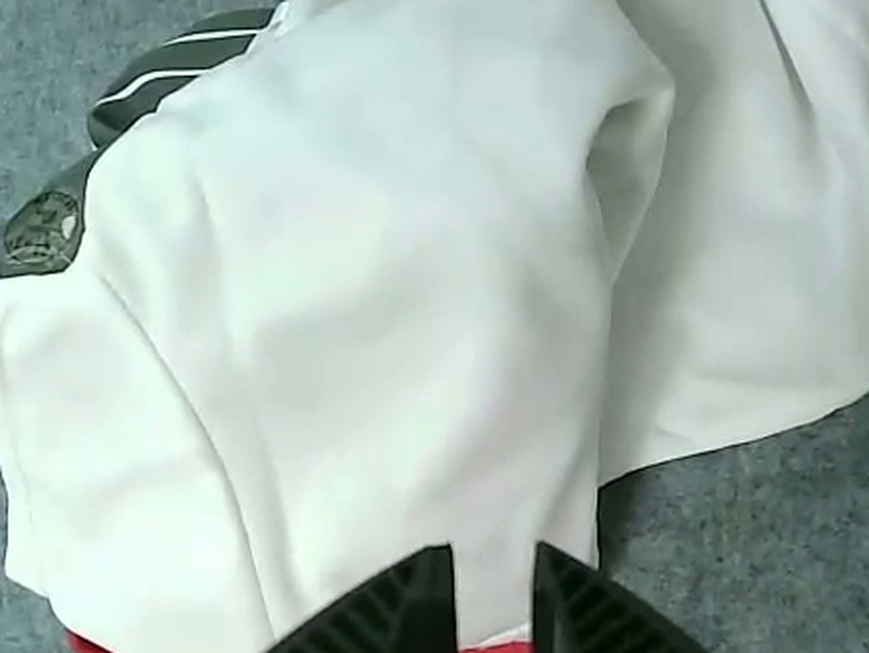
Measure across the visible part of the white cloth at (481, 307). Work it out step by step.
True size: about 15.6 cm
Endpoints: (242, 57), (634, 467)
Size in the image = sqrt((634 - 242)^2 + (467 - 57)^2) = 567 px
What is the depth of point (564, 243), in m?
0.20
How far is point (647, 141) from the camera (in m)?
0.21
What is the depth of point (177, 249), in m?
0.21
